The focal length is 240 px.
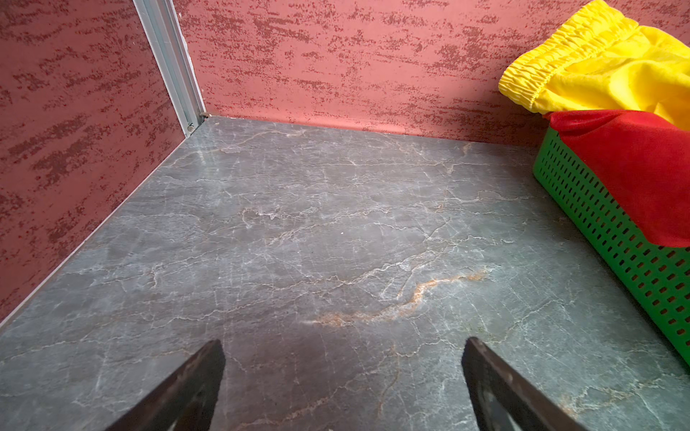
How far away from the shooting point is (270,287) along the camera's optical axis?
0.205 m

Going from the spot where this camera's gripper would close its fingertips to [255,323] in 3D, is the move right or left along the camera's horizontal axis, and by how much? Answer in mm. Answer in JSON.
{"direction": "left", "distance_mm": 66}

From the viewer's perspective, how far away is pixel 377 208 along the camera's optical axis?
0.920 feet

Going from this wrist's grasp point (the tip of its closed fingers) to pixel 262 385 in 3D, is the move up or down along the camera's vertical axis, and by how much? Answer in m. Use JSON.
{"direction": "down", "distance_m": 0.055}

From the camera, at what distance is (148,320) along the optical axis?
0.181 metres

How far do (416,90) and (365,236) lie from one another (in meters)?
0.271

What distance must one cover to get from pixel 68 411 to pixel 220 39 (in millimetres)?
420

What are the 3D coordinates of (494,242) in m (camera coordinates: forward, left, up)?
(0.259, -0.162, -0.028)

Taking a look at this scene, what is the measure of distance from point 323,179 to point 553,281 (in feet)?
0.852

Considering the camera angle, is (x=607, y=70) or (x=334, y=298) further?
(x=607, y=70)

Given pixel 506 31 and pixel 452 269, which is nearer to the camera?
pixel 452 269

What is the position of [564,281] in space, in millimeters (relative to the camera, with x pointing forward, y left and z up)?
(232, -213, -61)

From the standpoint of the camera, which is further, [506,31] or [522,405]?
[506,31]

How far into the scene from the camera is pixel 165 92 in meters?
0.384

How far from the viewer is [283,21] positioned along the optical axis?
0.345 m

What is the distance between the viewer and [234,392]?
6.12 inches

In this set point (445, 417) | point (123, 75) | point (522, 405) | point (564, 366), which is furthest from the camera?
point (123, 75)

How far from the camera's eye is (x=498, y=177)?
343 millimetres

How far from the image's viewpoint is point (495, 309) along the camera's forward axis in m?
0.206

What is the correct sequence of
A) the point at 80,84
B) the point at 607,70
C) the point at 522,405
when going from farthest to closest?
the point at 80,84, the point at 607,70, the point at 522,405

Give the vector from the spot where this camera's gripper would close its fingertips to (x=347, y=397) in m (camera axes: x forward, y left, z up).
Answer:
(0.064, -0.004, -0.061)

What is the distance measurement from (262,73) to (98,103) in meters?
0.211

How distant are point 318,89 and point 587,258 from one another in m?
0.409

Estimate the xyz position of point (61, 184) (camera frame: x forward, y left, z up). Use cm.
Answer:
(25.2, 29.2, 2.9)

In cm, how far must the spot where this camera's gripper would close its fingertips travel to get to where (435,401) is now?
11.1

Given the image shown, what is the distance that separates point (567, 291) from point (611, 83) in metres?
0.177

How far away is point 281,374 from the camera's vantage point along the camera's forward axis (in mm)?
164
